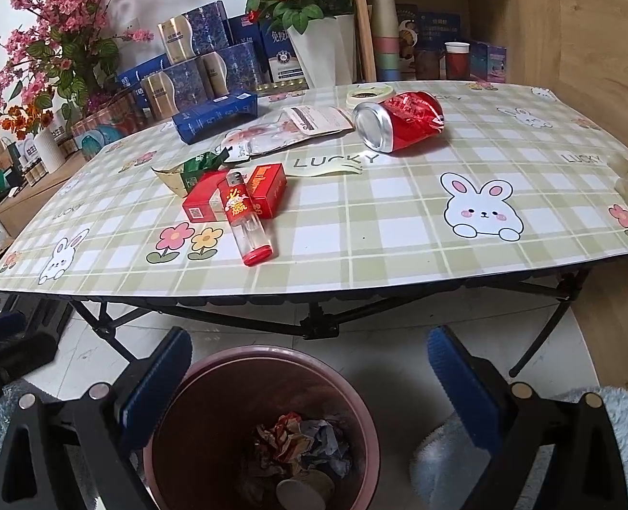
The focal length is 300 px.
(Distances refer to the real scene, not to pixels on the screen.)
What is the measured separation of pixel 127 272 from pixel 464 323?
2.359 feet

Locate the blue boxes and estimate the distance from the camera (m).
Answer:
(214,117), 0.436 m

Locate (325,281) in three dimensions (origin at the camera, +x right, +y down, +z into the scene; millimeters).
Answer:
(8, 17, 197)

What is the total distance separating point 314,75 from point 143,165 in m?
0.46

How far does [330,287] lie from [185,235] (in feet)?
0.50

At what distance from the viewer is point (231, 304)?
0.21 metres

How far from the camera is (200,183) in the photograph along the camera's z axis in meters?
0.28

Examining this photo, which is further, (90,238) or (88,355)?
(88,355)

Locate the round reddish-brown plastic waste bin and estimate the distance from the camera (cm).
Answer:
(262, 444), 42.3 cm

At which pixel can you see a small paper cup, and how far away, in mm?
(306, 492), 346 mm

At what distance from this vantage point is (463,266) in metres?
0.18

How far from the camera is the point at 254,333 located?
2.467 feet

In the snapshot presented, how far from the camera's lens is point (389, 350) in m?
0.66

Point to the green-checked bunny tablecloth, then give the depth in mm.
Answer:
[407,237], 212 mm

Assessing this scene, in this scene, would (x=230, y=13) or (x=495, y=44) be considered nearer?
(x=495, y=44)

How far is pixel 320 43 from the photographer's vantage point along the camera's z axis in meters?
0.55

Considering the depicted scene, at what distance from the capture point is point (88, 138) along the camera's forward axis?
2.265 ft

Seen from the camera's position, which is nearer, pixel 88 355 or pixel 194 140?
pixel 194 140

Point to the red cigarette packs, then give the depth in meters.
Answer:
(267, 189), 0.246 meters

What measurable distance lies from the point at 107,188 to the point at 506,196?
1.838 feet

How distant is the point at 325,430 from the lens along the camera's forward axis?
39.0 centimetres

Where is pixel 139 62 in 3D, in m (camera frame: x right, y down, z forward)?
(-0.698, -0.764, 0.845)
